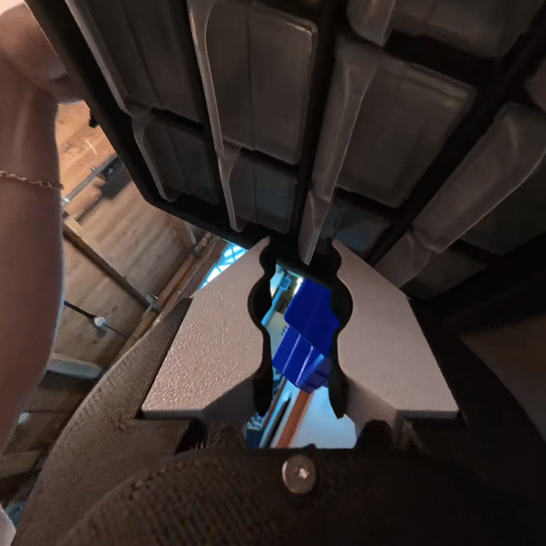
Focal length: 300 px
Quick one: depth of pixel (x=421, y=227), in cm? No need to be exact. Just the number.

11

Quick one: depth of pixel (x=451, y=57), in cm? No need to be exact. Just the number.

7

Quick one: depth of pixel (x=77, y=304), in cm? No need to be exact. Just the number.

394

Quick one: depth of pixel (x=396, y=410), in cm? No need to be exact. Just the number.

6

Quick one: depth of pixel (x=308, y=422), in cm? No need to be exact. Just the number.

52

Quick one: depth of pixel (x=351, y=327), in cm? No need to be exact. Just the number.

8

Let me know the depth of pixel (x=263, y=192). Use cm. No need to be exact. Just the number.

15

